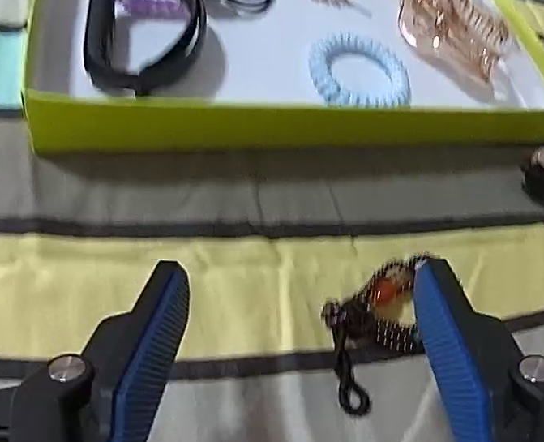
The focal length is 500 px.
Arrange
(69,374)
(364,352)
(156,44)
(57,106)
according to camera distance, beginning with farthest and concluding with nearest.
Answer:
(156,44) → (364,352) → (57,106) → (69,374)

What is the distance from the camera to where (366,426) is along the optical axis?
166 millimetres

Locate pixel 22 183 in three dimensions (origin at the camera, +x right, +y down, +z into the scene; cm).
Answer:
(-9.5, -1.1, 17.3)

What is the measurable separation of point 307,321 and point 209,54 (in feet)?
0.424

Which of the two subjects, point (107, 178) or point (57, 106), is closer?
point (57, 106)

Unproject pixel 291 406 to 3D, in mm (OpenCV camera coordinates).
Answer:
(6, 64, 164)

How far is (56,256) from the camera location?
0.165 metres

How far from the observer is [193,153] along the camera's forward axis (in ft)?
0.653

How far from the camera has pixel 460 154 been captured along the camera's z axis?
0.788ft

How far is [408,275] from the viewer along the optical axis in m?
0.191

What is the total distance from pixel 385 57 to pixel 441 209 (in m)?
0.087

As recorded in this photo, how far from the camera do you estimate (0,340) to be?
0.479 feet

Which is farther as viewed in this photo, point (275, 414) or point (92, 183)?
point (92, 183)

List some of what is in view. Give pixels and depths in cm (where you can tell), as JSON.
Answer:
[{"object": "black band", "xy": [143, 35]}, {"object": "blue coil tie", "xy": [358, 70]}, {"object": "brown beaded bracelet", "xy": [376, 310]}, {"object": "lime-green tray", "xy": [291, 130], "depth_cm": 19.7}]

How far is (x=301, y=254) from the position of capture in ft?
0.629

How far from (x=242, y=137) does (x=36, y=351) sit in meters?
0.112

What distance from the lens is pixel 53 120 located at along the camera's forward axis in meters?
0.163

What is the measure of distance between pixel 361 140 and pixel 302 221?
0.158 ft
